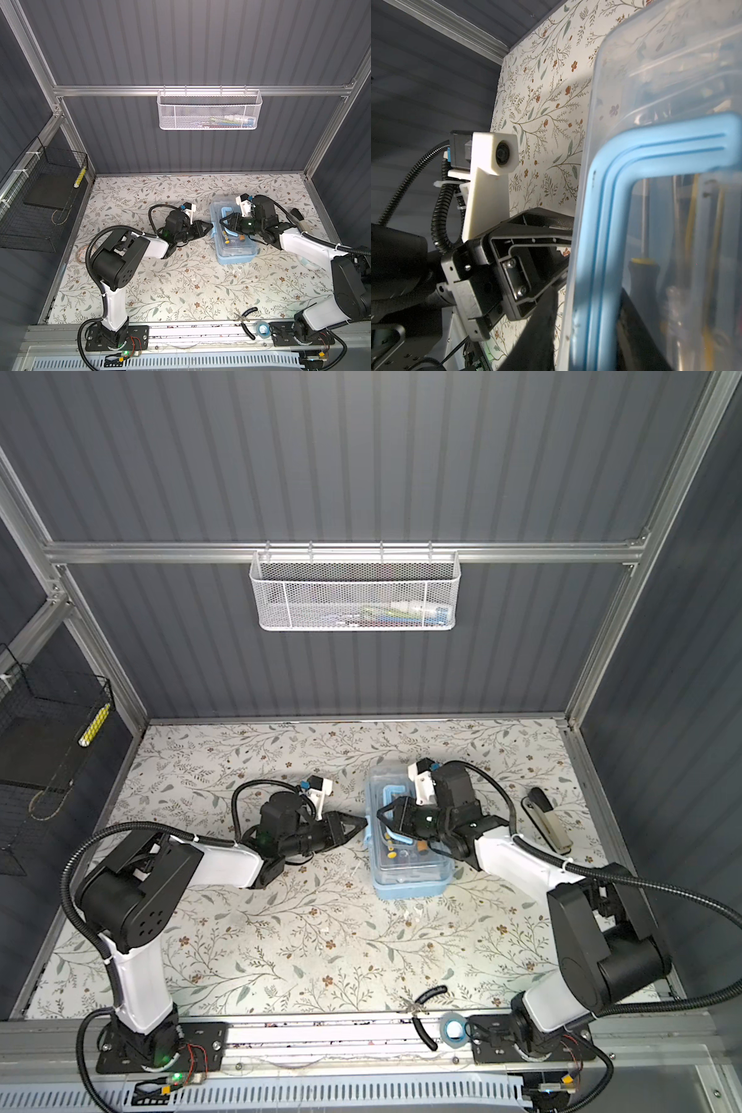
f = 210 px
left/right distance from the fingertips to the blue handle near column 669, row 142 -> Estimate: 0.029 meters to the right.
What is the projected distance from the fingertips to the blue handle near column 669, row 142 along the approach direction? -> 0.006 meters forward.
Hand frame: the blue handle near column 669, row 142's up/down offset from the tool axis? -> Go 0.067 meters up.
